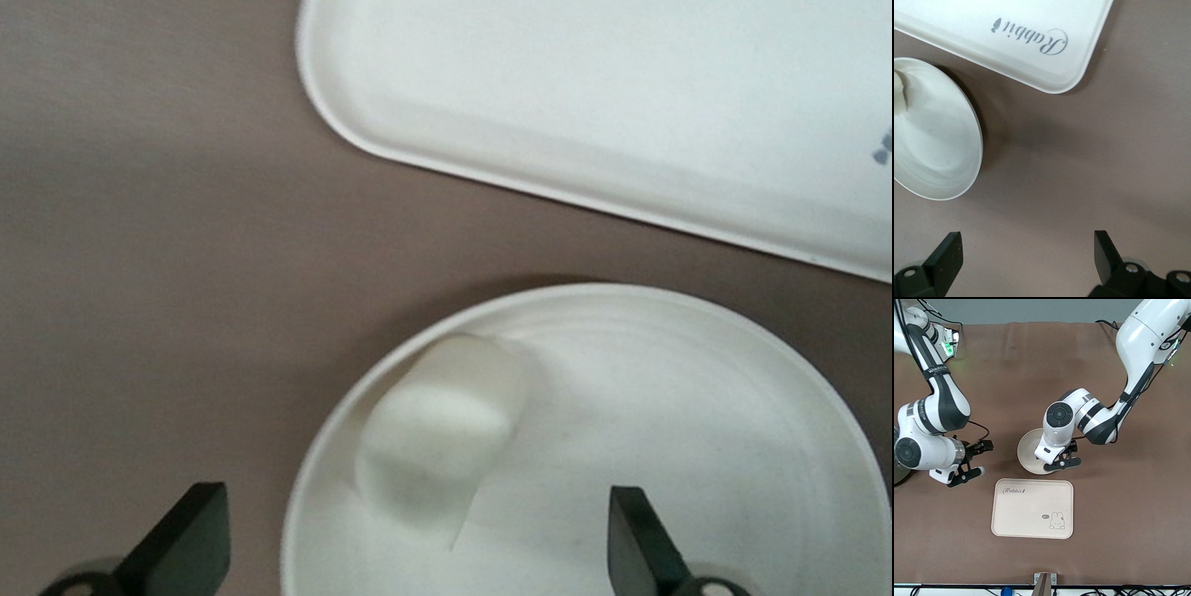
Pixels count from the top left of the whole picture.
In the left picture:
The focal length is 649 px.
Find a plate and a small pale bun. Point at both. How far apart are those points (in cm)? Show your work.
Plate: at (654, 455), depth: about 22.5 cm
Small pale bun: at (438, 431), depth: about 20.1 cm
Difference across the image: about 7.6 cm
Depth difference = 22.5 - 20.1 = 2.4 cm
Distance = sqrt(difference across the image^2 + depth difference^2) = sqrt(7.6^2 + 2.4^2) = 8.0 cm
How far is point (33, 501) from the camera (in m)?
0.233
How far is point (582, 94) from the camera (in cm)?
20.5
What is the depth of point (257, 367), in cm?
22.4
